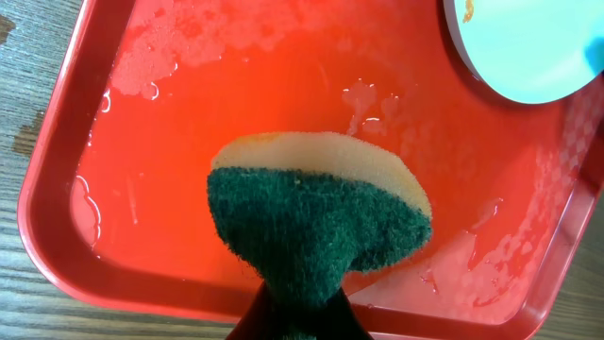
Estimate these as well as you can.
How should the jaws travel relative to themselves to get to the green-and-yellow sponge seen at (316, 212) in centimetres?
=> right 0.4, up 3.4, back 1.3
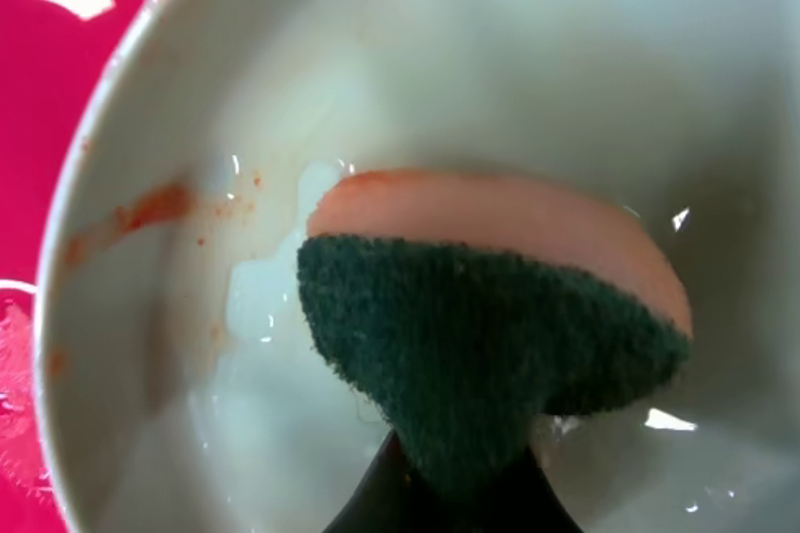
How should the jaws travel relative to themselves to get to the green-and-orange sponge seen at (491, 329) in centimetres?
=> right 0.5, up 3.1, back 1.3
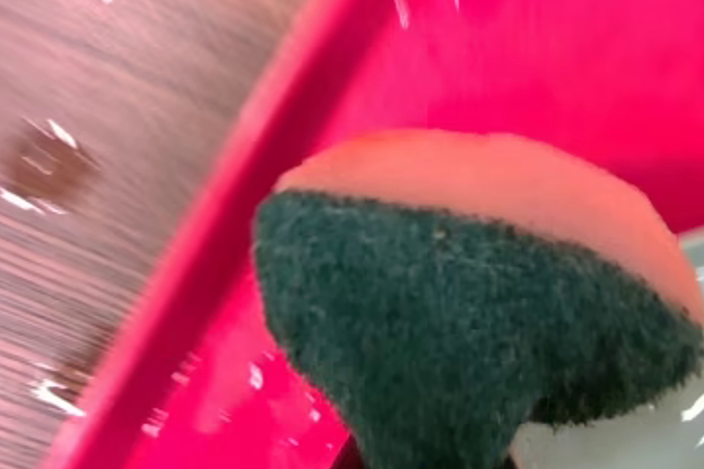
How should the jaws travel relative to themselves to get to the sponge in centimetres?
=> right 0.5, up 3.2, back 1.3
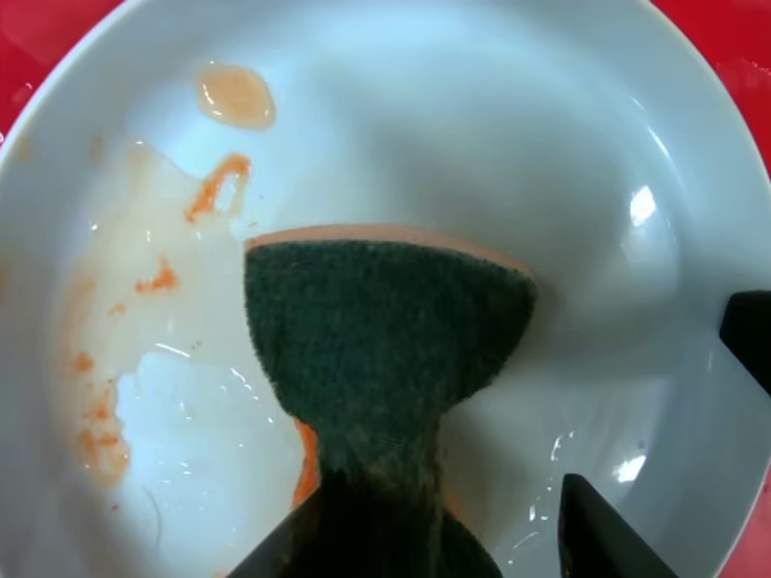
How should the jaws travel relative to themselves to get to the dirty plate seen at (628, 156) in centimetres?
=> right 4.7, up 4.4, forward 8.2
